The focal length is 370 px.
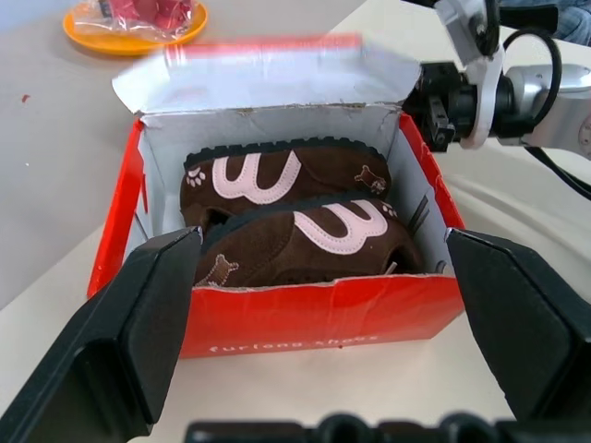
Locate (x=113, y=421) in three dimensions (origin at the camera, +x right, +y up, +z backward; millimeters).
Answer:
(-32, -36, -63)

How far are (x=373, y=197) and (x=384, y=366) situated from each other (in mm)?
115

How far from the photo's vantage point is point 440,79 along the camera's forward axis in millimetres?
273

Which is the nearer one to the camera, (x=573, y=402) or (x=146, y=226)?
(x=573, y=402)

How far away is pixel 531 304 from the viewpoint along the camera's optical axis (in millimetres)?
68

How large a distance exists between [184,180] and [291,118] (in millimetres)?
92

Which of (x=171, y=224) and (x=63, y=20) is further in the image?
(x=63, y=20)

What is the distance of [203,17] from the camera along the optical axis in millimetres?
495

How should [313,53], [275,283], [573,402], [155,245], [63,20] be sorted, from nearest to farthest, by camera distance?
[573,402], [155,245], [275,283], [313,53], [63,20]

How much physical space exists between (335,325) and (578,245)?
0.26 metres

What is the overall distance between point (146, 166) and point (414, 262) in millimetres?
194

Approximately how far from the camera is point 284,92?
0.882 ft

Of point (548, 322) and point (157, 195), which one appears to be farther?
point (157, 195)

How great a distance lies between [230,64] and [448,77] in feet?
0.53

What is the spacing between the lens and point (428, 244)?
0.24 metres

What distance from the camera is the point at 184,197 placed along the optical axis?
0.27 metres

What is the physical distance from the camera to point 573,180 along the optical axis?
33.4cm

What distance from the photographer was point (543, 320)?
6.5 centimetres

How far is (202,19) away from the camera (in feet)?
1.62

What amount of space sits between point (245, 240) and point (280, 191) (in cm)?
5.4

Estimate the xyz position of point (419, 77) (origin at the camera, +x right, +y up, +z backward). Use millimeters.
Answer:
(92, 106, -269)

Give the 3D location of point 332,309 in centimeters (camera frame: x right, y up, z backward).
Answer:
(2.0, -4.8, -19.8)

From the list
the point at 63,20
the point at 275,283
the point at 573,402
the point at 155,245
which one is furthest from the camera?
the point at 63,20
